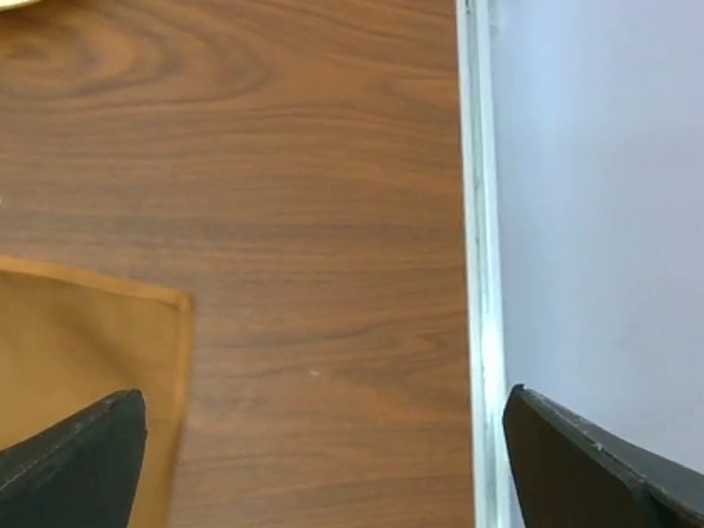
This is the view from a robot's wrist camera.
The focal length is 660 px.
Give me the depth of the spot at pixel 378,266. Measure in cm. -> 39.1 cm.
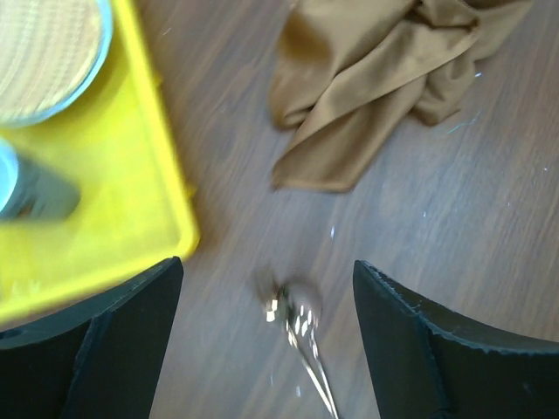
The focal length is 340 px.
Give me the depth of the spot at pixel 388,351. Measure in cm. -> 9.9 cm.
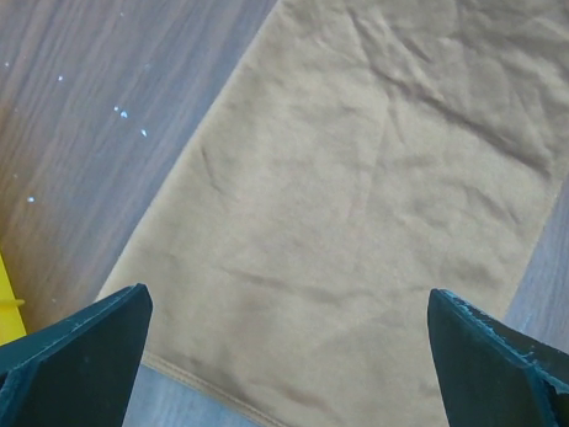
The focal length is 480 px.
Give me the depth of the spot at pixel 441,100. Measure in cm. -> 33.6 cm.
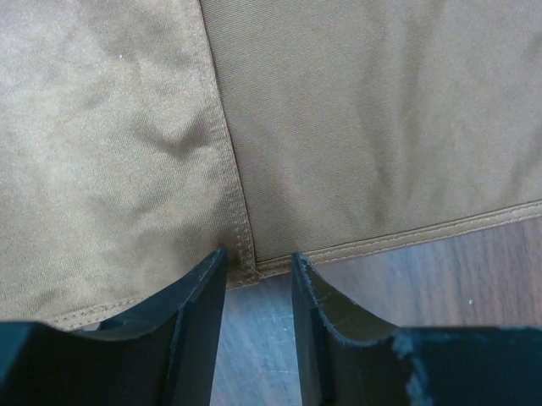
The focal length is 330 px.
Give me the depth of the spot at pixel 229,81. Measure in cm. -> 14.1 cm.
